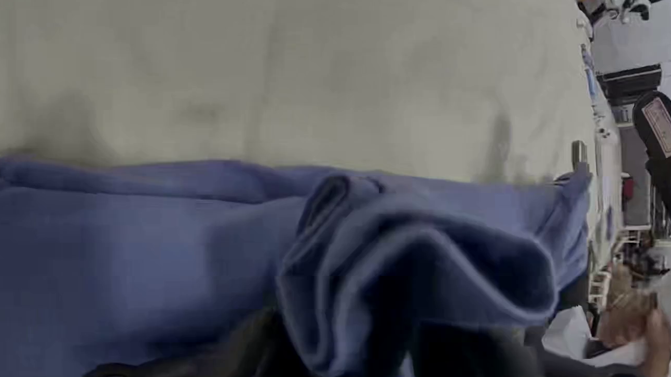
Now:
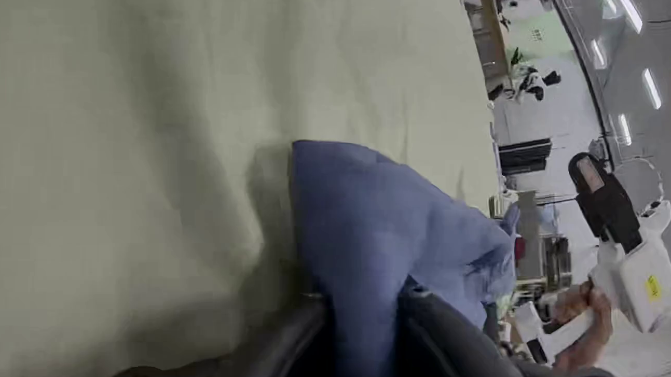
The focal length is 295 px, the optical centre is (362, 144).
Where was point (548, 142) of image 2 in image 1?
[658, 68]
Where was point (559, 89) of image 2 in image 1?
[665, 8]
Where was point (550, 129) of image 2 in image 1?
[659, 54]
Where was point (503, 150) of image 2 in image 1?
[608, 78]
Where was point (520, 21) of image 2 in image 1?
out of view
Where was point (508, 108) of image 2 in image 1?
[613, 30]
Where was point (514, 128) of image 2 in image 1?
[621, 52]
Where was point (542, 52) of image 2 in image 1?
out of view
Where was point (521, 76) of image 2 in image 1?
out of view
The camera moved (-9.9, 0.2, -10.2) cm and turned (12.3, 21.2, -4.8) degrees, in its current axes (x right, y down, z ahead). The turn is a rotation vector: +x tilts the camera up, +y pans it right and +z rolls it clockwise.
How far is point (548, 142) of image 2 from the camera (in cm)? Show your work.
Match in image 1: (658, 68)
Lens distortion: too large to triangulate
Depth ~ 473.2 cm
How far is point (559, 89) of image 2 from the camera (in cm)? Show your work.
Match in image 1: (665, 8)
Lens distortion: too large to triangulate
Depth ~ 468.2 cm
